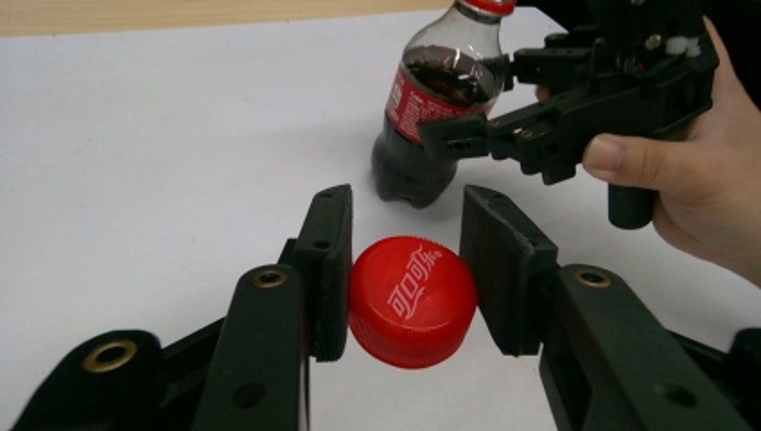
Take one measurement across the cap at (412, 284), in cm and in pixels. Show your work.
Real size ≈ 3.2 cm
Opposite edges: (412, 236), (412, 369)
Apparent size = 369 - 236 = 133 px
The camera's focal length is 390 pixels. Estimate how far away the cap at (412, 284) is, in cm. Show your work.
Distance = focal length × real size / apparent size = 390 × 3.2 / 133 = 9.4 cm
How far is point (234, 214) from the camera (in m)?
0.25
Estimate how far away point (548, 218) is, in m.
0.32
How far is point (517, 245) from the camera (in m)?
0.08
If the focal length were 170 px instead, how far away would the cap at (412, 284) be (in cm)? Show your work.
Distance = focal length × real size / apparent size = 170 × 3.2 / 133 = 4.1 cm
